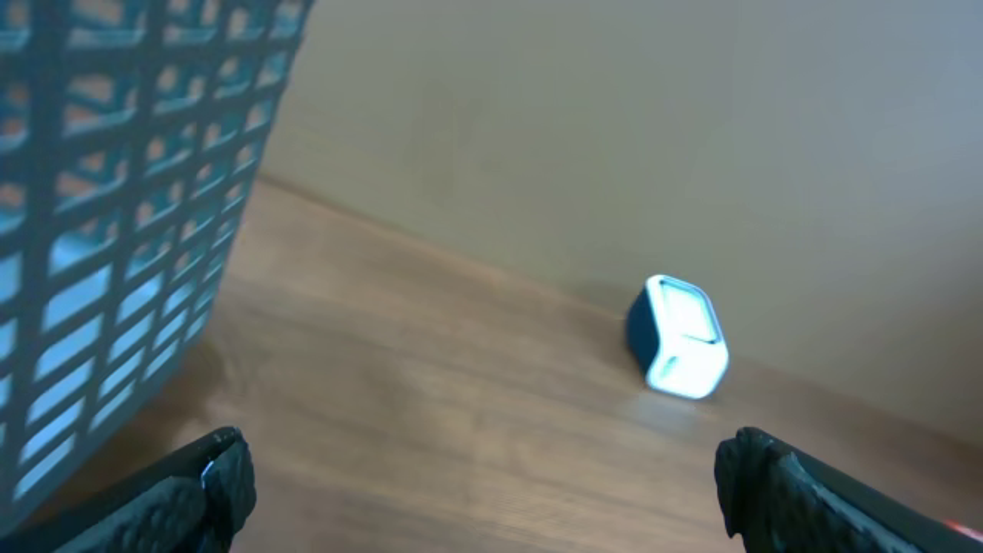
Right now, the grey basket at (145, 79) is 0.144 meters from the gripper tips.
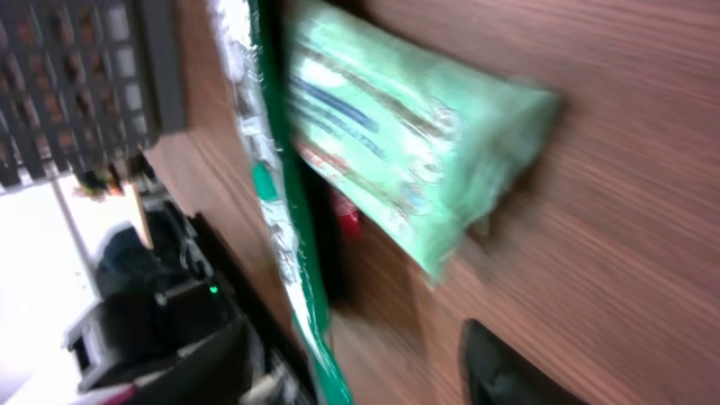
Right now, the green packet at (421, 131) is 0.071 meters from the gripper tips.
